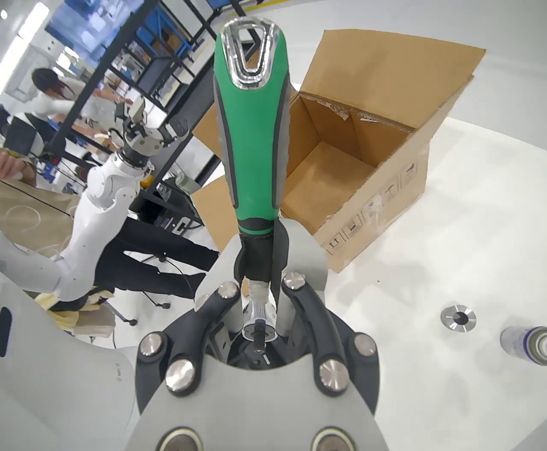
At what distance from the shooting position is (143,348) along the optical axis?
6.7 centimetres

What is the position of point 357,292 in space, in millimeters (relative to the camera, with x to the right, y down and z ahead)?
(191, 131, 411)

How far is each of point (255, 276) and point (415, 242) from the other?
0.395m

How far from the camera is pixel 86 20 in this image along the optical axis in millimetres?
2611

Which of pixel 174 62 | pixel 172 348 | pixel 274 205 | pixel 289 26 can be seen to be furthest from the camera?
pixel 289 26

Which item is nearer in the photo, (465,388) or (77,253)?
(465,388)

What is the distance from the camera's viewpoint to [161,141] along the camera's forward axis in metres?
0.481

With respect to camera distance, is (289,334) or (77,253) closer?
(289,334)

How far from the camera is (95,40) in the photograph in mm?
2811

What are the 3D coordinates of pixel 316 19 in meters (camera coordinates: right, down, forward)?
(0.569, -2.188, 1.965)

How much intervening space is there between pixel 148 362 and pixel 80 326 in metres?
1.719

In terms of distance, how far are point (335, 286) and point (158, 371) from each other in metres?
0.428

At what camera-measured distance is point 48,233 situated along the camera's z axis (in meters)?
0.666

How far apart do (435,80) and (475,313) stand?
0.362m

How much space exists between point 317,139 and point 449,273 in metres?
0.438

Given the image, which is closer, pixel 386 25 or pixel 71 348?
pixel 71 348

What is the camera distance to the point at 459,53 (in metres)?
0.242

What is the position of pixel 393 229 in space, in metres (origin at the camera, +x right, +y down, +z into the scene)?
(0.266, 0.005, 0.411)

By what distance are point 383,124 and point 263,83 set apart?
13.96 inches

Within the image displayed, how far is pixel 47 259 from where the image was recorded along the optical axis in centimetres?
48.5

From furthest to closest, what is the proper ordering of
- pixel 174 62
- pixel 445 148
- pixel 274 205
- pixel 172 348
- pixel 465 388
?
pixel 174 62, pixel 445 148, pixel 465 388, pixel 274 205, pixel 172 348

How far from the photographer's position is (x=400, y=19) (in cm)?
138.8

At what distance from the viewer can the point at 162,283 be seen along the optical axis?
1.052m
